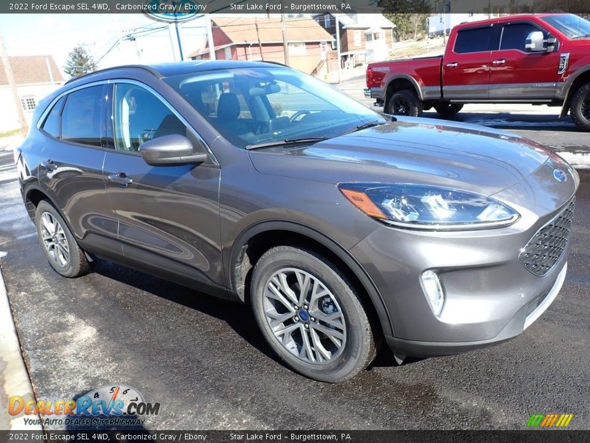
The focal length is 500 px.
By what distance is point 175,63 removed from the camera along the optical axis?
3.75 metres

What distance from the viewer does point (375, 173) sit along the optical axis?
8.09 ft

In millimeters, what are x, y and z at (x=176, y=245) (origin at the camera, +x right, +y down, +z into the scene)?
(-765, 156, 3213)

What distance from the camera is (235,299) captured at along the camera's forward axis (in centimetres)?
306

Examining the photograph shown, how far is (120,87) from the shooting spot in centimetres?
361

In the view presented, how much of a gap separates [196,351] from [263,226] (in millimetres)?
1123

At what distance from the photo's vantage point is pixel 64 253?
457 cm

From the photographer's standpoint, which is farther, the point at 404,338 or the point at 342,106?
the point at 342,106

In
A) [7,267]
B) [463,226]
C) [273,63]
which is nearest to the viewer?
[463,226]

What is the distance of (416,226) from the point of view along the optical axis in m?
2.23

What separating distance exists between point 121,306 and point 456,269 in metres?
2.82

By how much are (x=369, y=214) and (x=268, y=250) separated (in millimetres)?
691

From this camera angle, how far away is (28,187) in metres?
4.61

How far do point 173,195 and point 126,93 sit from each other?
3.22 ft

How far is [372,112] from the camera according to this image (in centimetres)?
392

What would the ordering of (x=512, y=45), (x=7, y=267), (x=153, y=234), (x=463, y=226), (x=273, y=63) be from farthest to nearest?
(x=512, y=45) > (x=7, y=267) > (x=273, y=63) > (x=153, y=234) > (x=463, y=226)

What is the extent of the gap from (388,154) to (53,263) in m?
3.57

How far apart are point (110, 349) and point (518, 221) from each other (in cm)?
268

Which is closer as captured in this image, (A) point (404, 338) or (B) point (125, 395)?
(A) point (404, 338)

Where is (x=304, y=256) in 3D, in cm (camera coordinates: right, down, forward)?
(5, 18, 255)

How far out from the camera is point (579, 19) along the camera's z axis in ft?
30.6

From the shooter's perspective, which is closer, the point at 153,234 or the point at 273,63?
the point at 153,234

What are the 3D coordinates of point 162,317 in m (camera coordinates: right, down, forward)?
(-1.00, 0.72, 3.76)
